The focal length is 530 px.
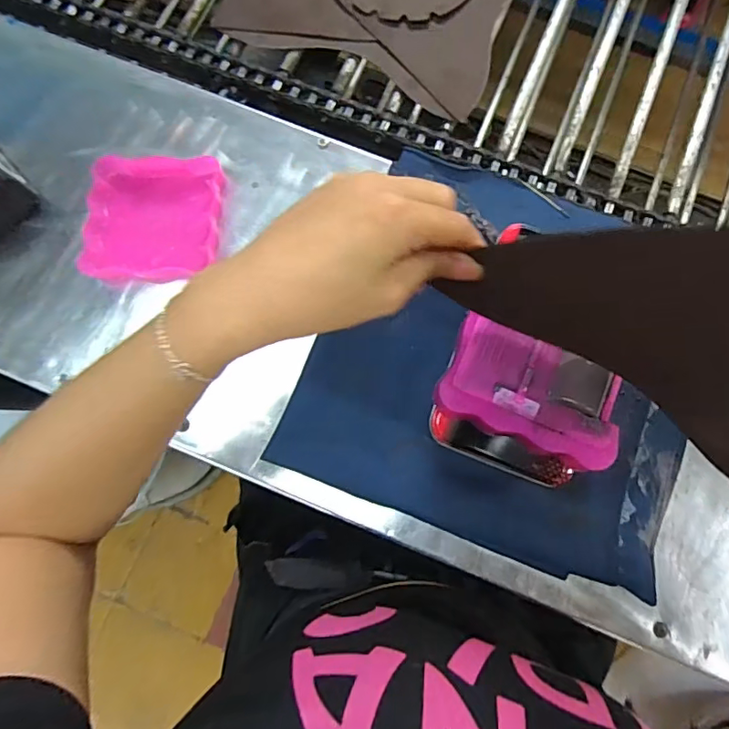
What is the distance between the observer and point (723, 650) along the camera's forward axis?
0.383 m

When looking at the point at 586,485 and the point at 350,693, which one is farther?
the point at 586,485

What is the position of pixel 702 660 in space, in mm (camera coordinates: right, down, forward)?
(252, 217, 382)

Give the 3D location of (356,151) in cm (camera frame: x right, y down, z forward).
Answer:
(-0.5, -19.9, 47.6)

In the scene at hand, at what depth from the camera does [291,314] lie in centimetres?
23.3

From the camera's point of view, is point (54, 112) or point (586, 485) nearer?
point (586, 485)

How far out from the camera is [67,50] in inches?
20.09

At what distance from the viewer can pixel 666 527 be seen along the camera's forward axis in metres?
0.401

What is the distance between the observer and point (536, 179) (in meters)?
0.470

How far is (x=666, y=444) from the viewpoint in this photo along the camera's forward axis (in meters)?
0.404

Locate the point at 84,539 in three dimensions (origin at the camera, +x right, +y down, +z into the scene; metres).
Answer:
(-0.142, 0.089, 0.310)

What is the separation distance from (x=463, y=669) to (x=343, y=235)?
7.95 inches

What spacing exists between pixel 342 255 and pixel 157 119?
0.366 meters

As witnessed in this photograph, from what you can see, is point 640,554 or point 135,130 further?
point 135,130

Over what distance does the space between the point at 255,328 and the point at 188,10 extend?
1.535 ft

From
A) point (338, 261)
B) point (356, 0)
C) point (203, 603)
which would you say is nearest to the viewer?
point (338, 261)

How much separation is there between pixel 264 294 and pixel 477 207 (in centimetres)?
27.9

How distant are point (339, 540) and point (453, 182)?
0.337m

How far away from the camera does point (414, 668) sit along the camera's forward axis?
24.3 centimetres

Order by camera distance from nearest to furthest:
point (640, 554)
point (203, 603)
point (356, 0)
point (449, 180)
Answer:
point (640, 554) → point (449, 180) → point (356, 0) → point (203, 603)

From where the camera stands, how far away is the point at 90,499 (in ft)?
0.974

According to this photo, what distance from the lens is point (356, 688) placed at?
23.2 cm

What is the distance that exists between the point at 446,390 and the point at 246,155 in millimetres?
311
